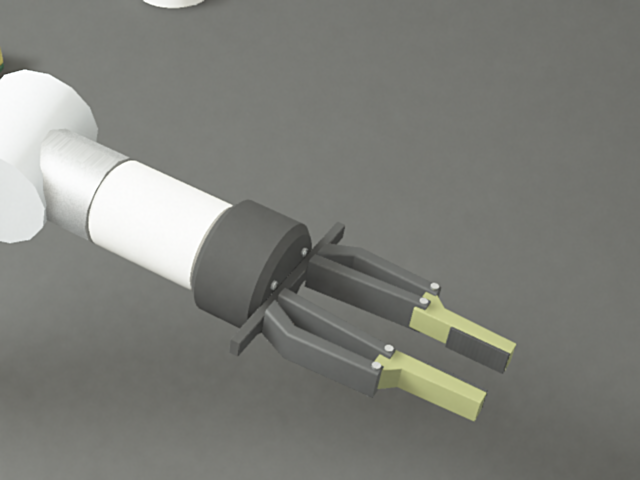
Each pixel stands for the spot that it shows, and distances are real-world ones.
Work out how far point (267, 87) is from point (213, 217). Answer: about 0.498 m
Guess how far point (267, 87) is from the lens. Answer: about 1.149 m
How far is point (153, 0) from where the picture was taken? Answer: about 1.237 m
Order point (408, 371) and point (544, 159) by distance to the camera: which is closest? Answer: point (408, 371)
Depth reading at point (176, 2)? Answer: about 1.234 m
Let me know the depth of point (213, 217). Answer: about 0.669 m
